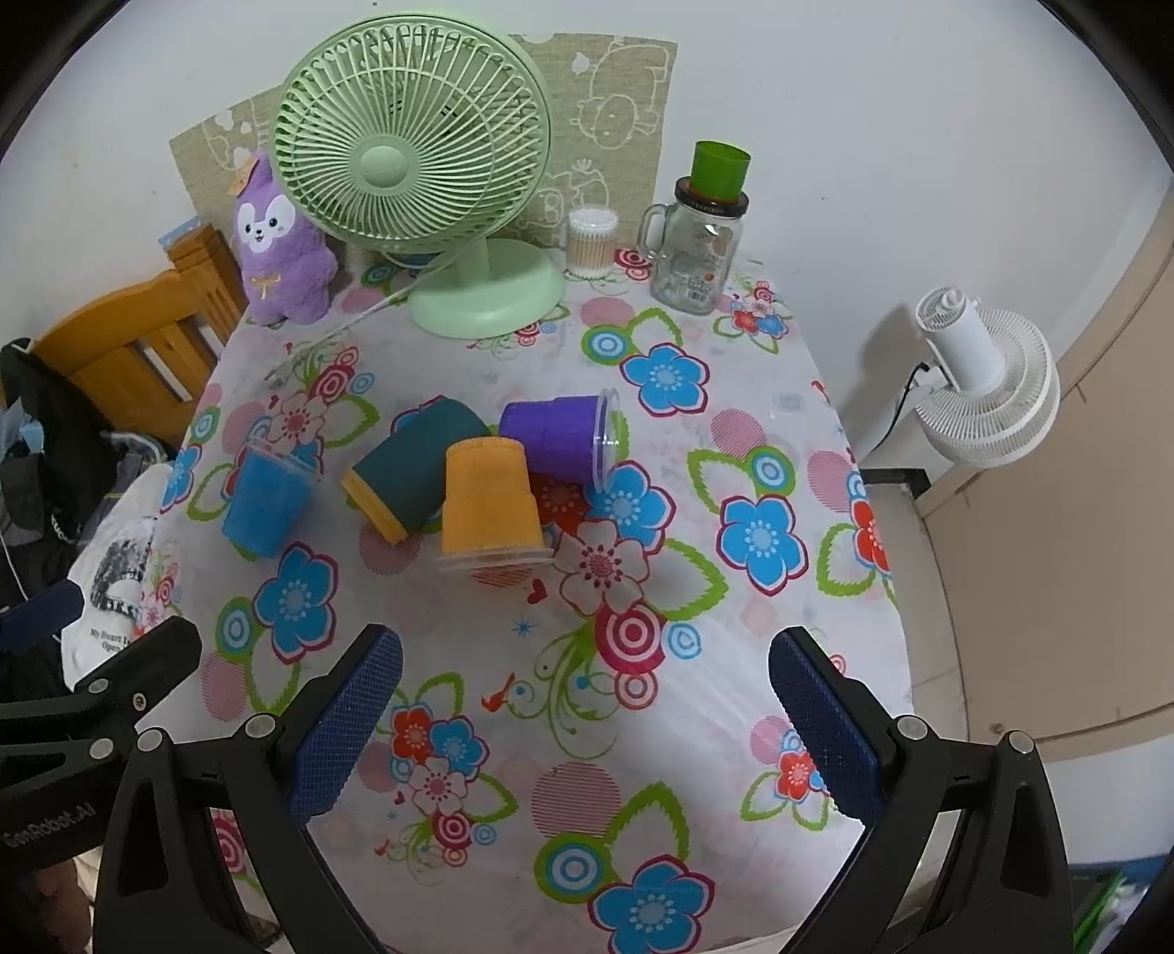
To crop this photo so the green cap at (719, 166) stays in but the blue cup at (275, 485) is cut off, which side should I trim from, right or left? left
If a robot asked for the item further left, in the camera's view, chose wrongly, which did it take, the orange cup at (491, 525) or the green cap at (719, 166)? the green cap
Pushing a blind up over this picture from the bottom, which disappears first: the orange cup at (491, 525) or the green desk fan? the orange cup
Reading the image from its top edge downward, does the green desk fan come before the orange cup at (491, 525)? yes
